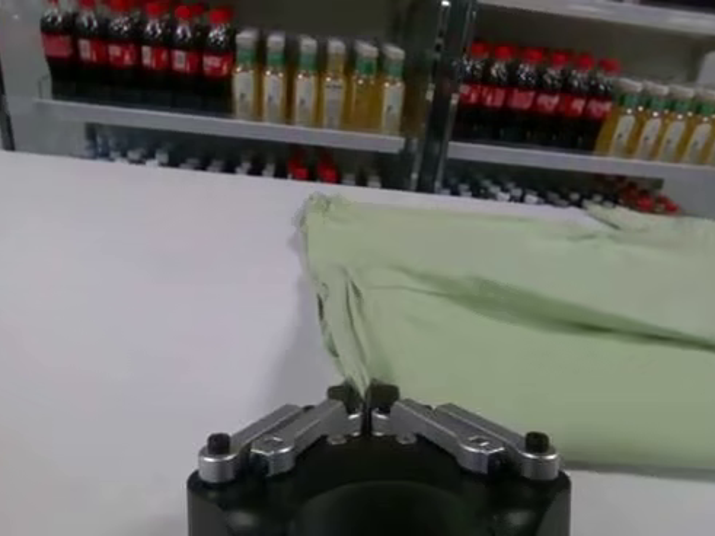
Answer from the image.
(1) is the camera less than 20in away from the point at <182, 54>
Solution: no
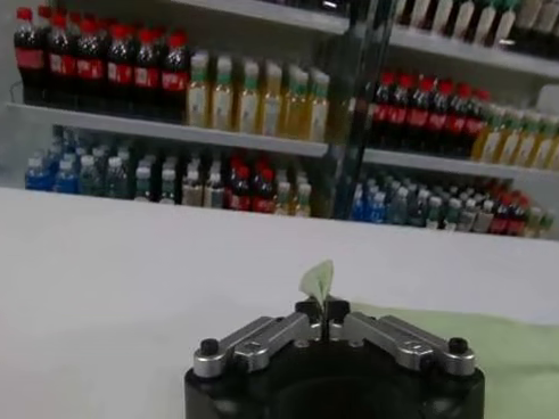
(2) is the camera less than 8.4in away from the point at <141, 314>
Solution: no
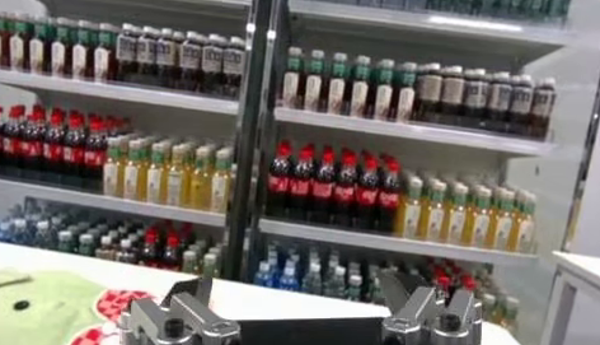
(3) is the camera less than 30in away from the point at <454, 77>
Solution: no
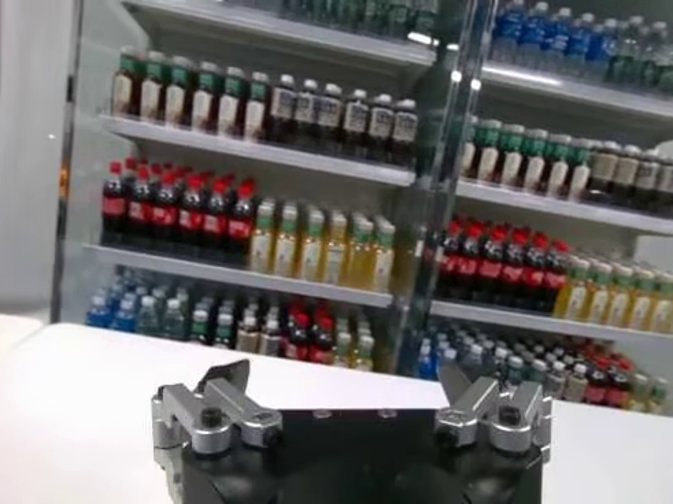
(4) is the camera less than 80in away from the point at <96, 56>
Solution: yes
